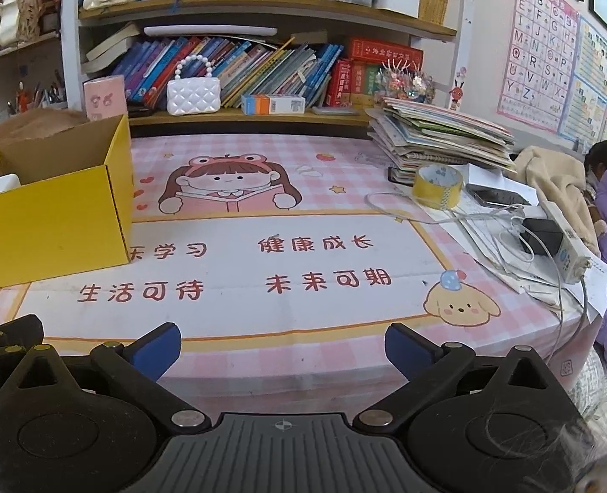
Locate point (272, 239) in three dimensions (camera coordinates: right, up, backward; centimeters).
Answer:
(-3.7, 0.8, -37.6)

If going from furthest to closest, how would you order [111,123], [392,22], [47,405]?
[392,22] → [111,123] → [47,405]

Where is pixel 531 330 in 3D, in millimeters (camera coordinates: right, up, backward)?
(268, -96, -294)

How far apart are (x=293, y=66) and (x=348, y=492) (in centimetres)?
81.7

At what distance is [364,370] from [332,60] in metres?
0.726

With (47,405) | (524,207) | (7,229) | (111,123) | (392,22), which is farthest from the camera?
(392,22)

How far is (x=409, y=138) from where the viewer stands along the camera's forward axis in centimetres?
54.4

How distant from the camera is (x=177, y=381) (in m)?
0.222

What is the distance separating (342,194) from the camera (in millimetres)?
489

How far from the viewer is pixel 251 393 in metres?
0.234

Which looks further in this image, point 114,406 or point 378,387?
point 378,387

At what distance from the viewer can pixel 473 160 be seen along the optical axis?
0.567 m

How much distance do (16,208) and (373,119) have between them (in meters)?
0.775

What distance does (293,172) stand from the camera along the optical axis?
1.769 ft

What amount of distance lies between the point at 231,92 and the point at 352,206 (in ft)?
1.514

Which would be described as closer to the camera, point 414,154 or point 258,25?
point 414,154

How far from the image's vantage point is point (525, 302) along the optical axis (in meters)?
0.331

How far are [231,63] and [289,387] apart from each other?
0.711m

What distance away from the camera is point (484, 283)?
1.154 ft

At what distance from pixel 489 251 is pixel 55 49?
1258 millimetres

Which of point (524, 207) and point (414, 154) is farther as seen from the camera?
point (414, 154)

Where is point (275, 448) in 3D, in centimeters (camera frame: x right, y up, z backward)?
(-0.4, -3.6, -4.8)

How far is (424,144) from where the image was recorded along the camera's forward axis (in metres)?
0.541
